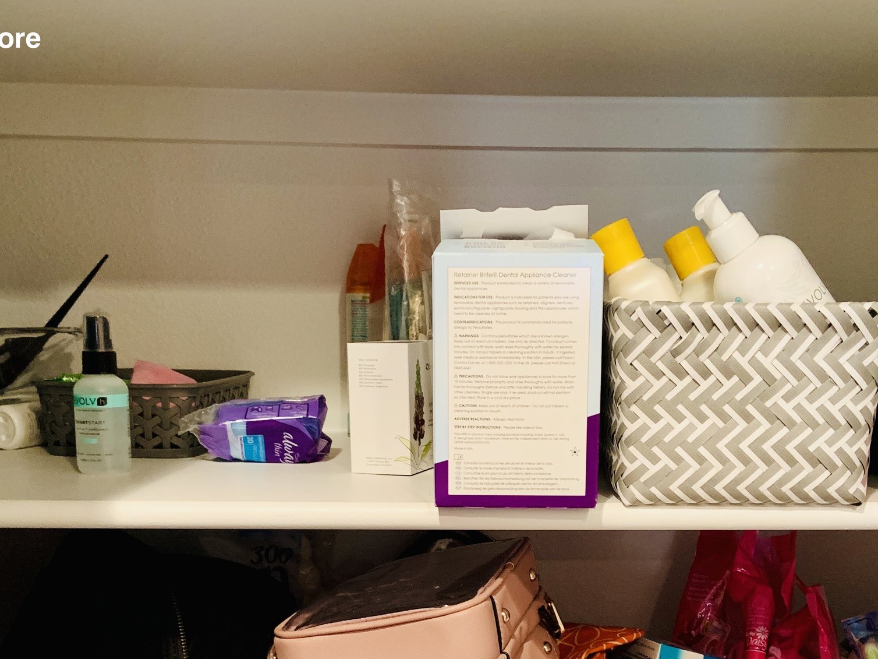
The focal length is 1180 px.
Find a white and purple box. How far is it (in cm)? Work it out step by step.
Pixel: (516, 366)
Edge pixels: (516, 506), (519, 208)
Size in the image = √((519 − 516)² + (506 − 208)²) = 298 px
Physical size ≈ 19.3 cm
Distance from the camera = focal length × physical size ÷ size in the image = 1180 × 19.3 ÷ 298 = 76.4 cm
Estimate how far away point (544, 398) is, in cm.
76.9
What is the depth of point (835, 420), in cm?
78.3
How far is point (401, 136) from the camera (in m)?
1.054
